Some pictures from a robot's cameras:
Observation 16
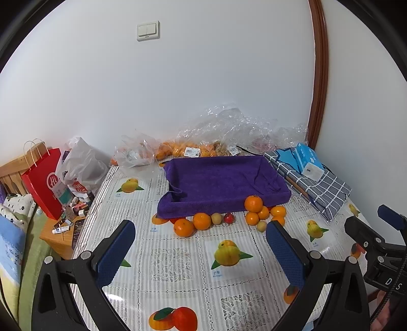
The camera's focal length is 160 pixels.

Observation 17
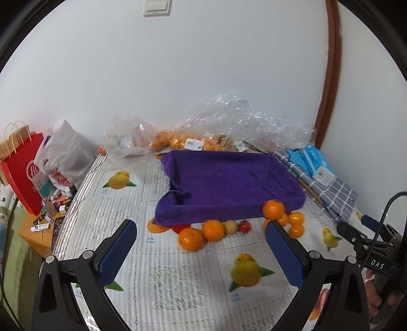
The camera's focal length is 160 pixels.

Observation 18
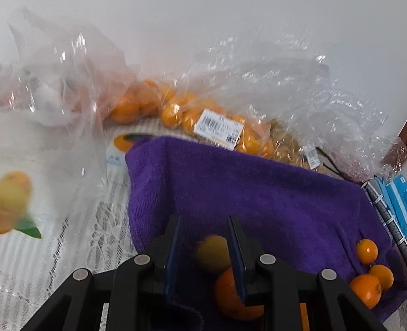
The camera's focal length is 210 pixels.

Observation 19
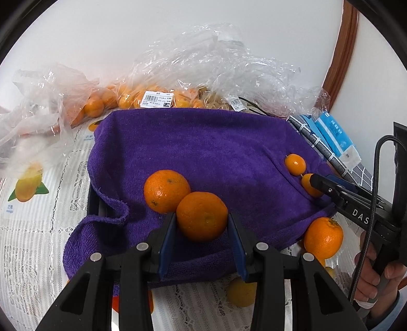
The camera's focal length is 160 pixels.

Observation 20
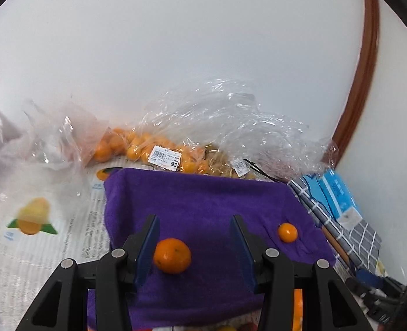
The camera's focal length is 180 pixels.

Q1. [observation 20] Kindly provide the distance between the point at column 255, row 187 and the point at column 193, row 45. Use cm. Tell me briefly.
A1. It's about 32.2 cm.

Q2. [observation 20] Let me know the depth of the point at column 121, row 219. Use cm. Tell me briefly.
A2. About 18.8 cm.

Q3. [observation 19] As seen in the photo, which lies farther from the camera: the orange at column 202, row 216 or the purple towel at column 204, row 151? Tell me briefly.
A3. That's the purple towel.

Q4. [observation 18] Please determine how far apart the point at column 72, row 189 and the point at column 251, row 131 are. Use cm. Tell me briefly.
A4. About 22.3 cm.

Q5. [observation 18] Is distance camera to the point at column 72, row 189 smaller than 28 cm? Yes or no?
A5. yes

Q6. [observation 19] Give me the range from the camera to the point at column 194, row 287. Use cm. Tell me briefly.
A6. Looks like 10.2 cm.

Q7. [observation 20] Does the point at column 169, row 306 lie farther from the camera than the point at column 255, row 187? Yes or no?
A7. no

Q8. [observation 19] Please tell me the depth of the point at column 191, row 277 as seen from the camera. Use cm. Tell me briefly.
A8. 9.0 cm or so.

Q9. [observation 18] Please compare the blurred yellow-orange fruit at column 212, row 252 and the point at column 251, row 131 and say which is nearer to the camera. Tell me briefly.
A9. The blurred yellow-orange fruit at column 212, row 252 is closer to the camera.

